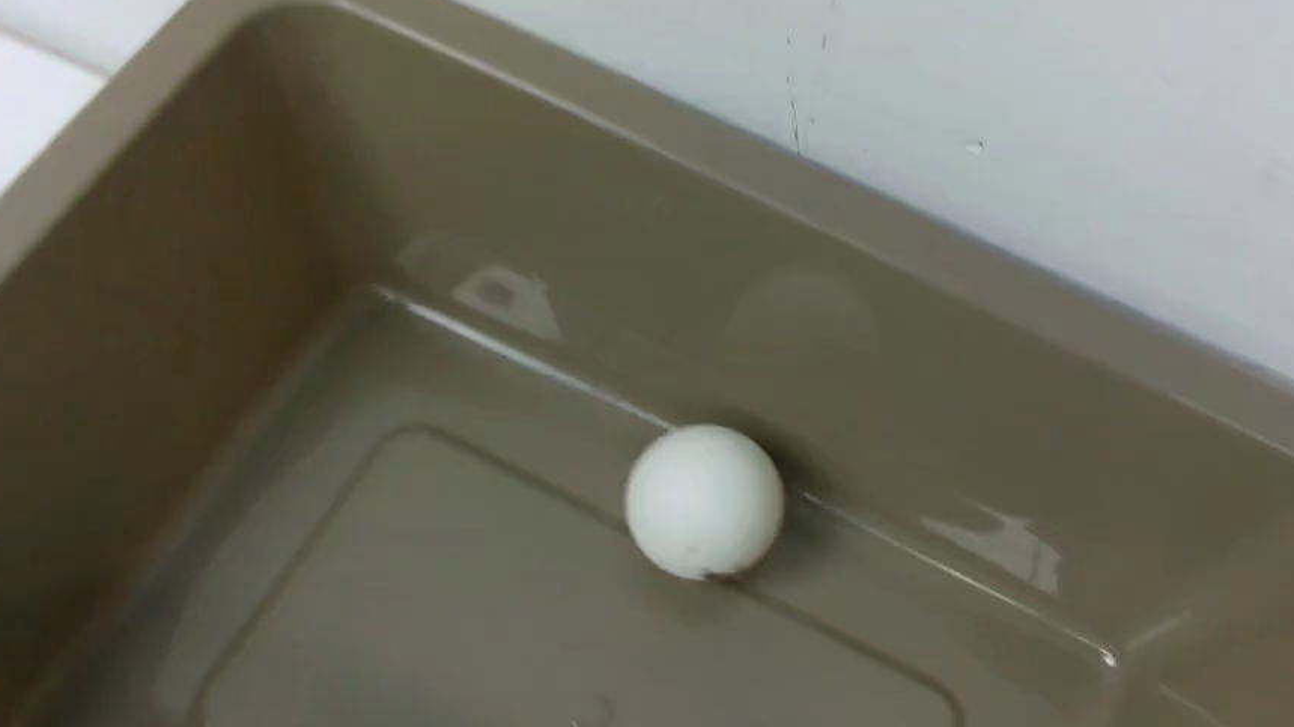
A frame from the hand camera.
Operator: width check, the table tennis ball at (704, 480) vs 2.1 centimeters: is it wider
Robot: yes
